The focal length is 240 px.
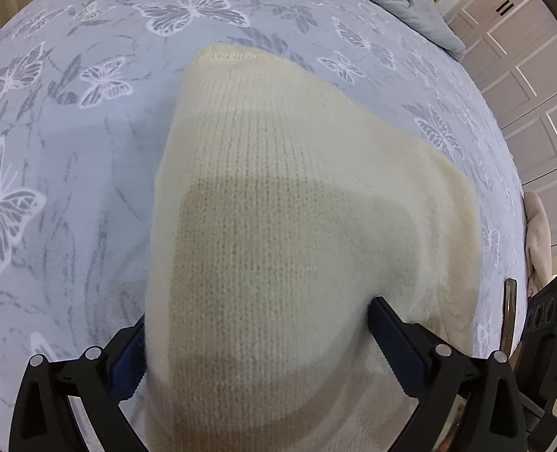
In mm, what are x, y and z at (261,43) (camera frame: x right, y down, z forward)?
(-16, -207, 213)

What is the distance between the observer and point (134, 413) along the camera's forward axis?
0.305ft

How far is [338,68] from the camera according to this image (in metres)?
0.243

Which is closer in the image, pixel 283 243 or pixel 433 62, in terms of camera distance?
pixel 283 243

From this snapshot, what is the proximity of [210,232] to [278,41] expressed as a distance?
26.8 centimetres

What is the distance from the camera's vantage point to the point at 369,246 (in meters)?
0.108

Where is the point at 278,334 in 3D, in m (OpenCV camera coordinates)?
(0.000, 0.036, 0.075)

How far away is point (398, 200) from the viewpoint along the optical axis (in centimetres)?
12.7

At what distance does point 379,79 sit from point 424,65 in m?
0.316

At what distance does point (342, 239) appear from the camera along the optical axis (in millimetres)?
97

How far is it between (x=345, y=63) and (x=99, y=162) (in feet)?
0.975

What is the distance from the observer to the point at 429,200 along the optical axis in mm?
147

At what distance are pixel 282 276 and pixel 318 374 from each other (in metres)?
0.046

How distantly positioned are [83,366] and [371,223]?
133 mm

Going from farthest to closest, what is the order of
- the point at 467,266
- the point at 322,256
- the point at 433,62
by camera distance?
the point at 433,62 → the point at 467,266 → the point at 322,256

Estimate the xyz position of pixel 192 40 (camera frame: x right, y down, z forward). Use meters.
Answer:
(-0.087, -0.197, 0.184)

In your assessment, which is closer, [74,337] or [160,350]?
[160,350]

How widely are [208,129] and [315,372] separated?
0.345 ft

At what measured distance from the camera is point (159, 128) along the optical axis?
14.9 cm

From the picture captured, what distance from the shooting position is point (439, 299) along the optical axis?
0.137 metres

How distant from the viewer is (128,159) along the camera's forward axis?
0.444ft

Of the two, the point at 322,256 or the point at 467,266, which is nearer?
the point at 322,256

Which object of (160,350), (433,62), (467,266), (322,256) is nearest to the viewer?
(160,350)
